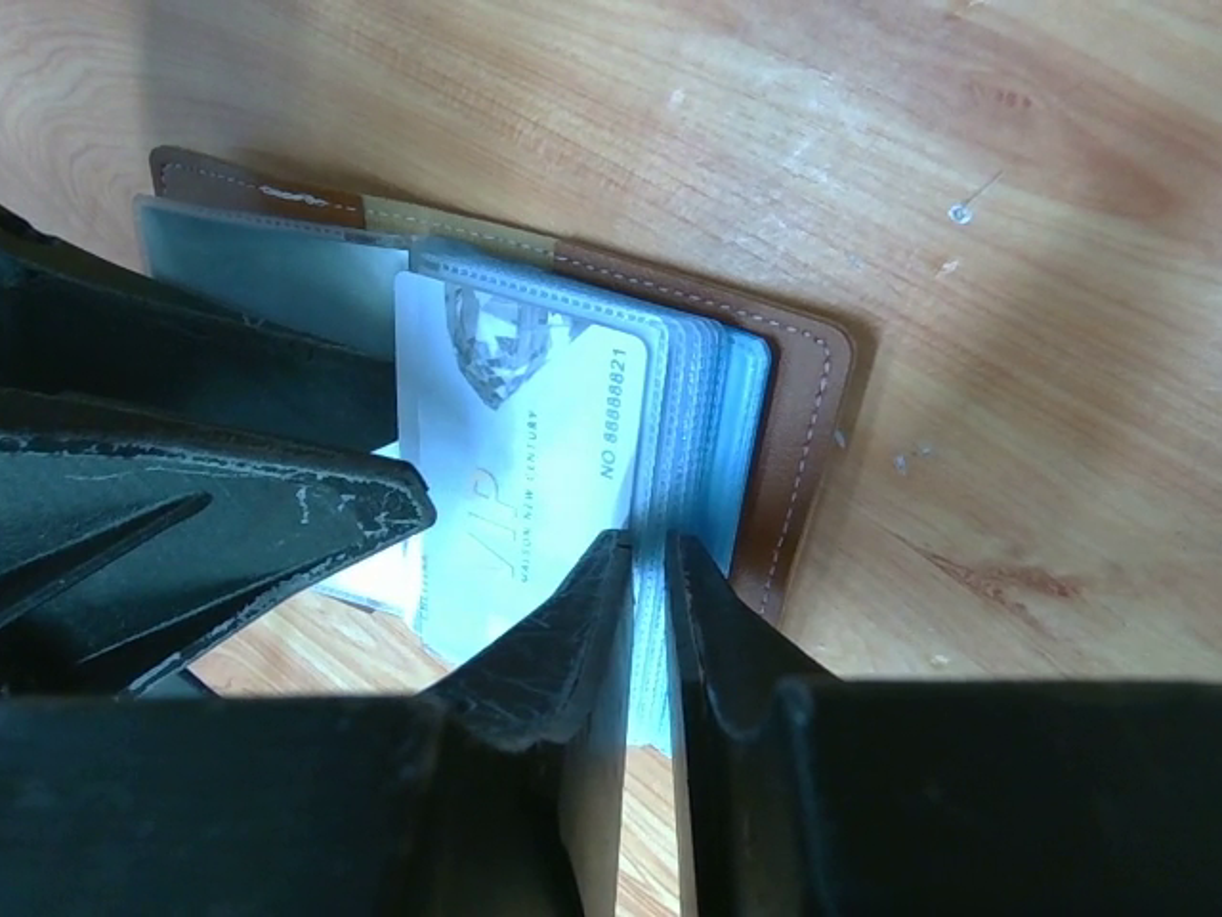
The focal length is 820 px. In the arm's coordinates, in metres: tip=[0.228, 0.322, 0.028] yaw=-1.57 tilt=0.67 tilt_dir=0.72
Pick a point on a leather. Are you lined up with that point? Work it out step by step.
Leather: at (197, 180)
Spot straight below the gripper: (662, 516)
Offset right in the image: about -0.116 m
Offset up in the image: about 0.062 m
Image right, in the arm's axes = (cos(yaw), sin(yaw)) = (cos(-1.57), sin(-1.57)) = (0.001, -1.000)
Image up, in the arm's axes = (-sin(yaw), cos(yaw)) = (1.000, 0.001)
Move = offset right * image right + offset up * image up = -0.116 * (0.001, -1.000) + 0.062 * (1.000, 0.001) = (0.062, 0.116) m
Target = tip + move = (0.228, 0.322) + (0.062, 0.116) = (0.290, 0.438) m
Length of the move = sqrt(0.062^2 + 0.116^2) = 0.132 m
Lined up (within 0.02 m)? 0.132 >= 0.02, so no
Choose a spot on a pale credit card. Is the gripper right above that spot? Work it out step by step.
Pale credit card: at (516, 373)
Spot straight below the gripper: (662, 516)
Offset right in the image: about -0.020 m
Offset up in the image: about 0.031 m
Image right, in the arm's axes = (cos(yaw), sin(yaw)) = (cos(-1.57), sin(-1.57)) = (0.001, -1.000)
Image up, in the arm's axes = (-sin(yaw), cos(yaw)) = (1.000, 0.001)
Move = offset right * image right + offset up * image up = -0.020 * (0.001, -1.000) + 0.031 * (1.000, 0.001) = (0.031, 0.020) m
Target = tip + move = (0.228, 0.322) + (0.031, 0.020) = (0.259, 0.342) m
Length of the move = sqrt(0.031^2 + 0.020^2) = 0.037 m
Lined up (within 0.02 m)? 0.037 >= 0.02, so no
